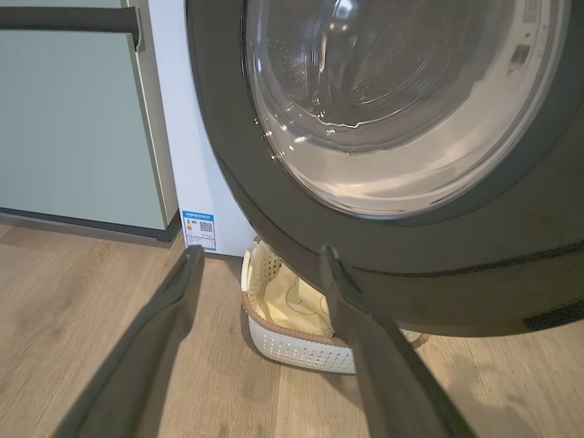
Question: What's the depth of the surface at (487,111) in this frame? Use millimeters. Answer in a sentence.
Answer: From the viewpoint of this photo, the surface at (487,111) is 451 mm away.

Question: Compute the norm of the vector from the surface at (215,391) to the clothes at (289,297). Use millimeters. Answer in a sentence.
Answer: Between the surface at (215,391) and the clothes at (289,297), the distance is 206 mm.

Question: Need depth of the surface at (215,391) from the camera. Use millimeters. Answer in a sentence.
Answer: The photo places the surface at (215,391) at a depth of 507 mm.

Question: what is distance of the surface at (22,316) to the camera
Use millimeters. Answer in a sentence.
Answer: The range from the camera to the surface at (22,316) is 568 mm.

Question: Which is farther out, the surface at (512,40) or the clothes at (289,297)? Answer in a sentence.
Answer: Depth comparison of the surface at (512,40) and the clothes at (289,297): the farther is the clothes at (289,297).

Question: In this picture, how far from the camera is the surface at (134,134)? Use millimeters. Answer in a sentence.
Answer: The camera depth at the surface at (134,134) is 495 mm.

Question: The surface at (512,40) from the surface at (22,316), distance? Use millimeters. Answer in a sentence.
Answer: The distance separating the surface at (512,40) and the surface at (22,316) is roughly 979 mm.

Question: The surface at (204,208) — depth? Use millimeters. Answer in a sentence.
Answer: In this image, the depth of the surface at (204,208) is roughly 599 mm.

